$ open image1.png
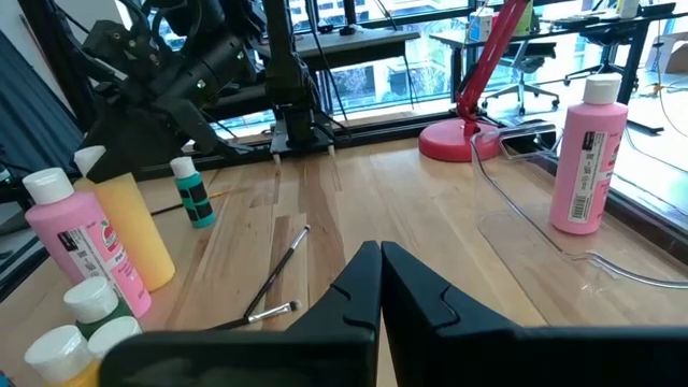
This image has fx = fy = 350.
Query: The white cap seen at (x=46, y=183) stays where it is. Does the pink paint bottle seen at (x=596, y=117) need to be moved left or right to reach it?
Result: left
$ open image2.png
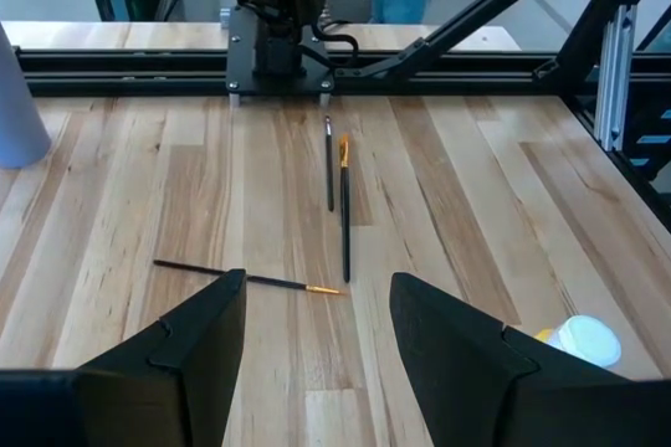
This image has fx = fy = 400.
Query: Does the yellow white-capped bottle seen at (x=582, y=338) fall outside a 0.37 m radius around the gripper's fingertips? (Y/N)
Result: N
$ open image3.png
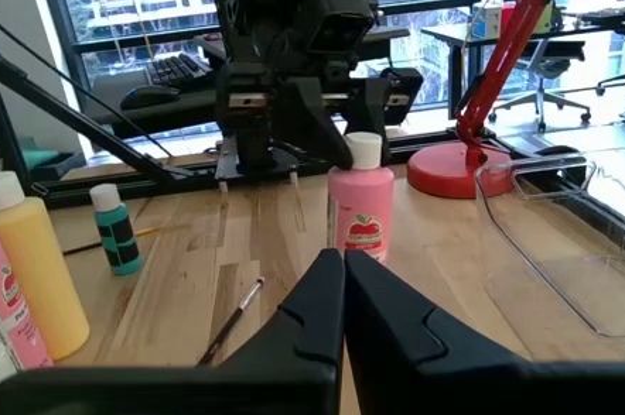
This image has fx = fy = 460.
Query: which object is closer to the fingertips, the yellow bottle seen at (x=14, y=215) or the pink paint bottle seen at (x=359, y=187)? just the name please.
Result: pink paint bottle
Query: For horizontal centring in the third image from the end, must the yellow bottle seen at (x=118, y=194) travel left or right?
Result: right
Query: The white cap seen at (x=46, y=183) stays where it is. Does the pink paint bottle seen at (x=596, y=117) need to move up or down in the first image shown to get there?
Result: down
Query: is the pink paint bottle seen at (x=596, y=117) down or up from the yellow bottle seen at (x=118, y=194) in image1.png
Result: up
